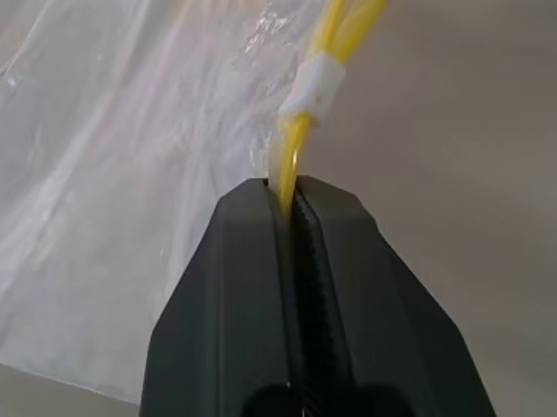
The distance separating the yellow zip strip seen at (343,37) and pixel (70,62) is roughly 151 millimetres.
The z-distance from the camera to pixel (196,5) is 224 millimetres.
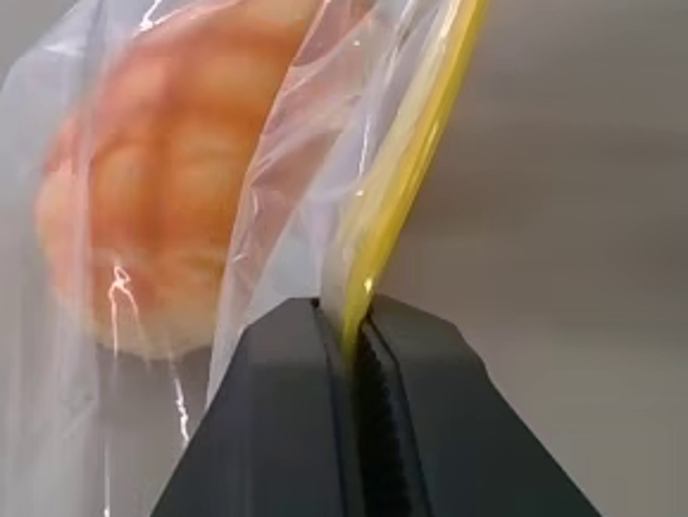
The distance separating pixel (155,251) and pixel (36,365) is roughly 46 millimetres.
The z-distance from the camera to pixel (155,251) is 173 millimetres.
